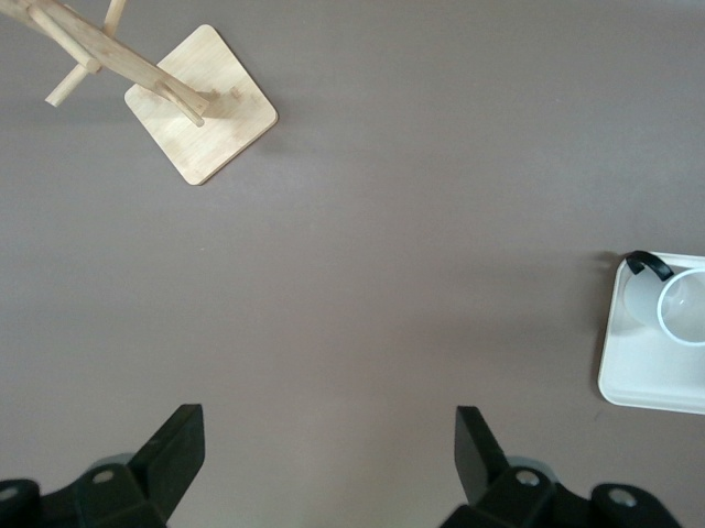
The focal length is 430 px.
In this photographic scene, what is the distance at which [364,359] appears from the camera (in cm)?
63.3

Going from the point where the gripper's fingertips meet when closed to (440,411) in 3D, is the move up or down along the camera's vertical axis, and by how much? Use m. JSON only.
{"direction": "down", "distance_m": 0.152}

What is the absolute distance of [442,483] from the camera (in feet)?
2.137

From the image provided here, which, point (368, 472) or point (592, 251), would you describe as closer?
point (592, 251)

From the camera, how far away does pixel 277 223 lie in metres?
0.615

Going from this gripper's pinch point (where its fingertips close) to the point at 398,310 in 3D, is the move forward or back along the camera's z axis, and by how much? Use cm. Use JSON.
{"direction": "forward", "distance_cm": 45.6}

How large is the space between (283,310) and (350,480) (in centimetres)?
28.6

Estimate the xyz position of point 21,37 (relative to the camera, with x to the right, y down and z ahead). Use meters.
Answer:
(-0.475, -0.328, 0.604)

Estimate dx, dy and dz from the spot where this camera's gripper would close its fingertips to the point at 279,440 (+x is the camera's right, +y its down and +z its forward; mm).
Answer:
(-108, 205, 495)

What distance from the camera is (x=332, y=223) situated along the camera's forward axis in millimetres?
610

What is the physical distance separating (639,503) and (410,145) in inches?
21.37

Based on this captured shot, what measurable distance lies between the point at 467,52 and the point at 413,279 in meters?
0.317

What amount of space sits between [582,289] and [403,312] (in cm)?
25.3

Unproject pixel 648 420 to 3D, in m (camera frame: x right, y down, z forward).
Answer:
(0.427, 0.223, 0.618)

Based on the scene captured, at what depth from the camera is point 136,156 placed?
61.5cm

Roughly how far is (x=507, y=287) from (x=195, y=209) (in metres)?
0.463

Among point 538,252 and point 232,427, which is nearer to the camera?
point 538,252

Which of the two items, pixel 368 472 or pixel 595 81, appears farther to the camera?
pixel 368 472

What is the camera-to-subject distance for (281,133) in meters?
0.598

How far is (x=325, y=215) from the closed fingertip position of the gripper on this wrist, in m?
0.467

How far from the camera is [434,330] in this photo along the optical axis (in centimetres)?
62.0

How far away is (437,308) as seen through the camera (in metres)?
0.616

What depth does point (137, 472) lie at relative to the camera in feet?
0.372

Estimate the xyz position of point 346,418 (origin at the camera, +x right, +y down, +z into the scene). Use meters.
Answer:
(-0.014, 0.228, 0.647)

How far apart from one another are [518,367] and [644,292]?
19.4 cm
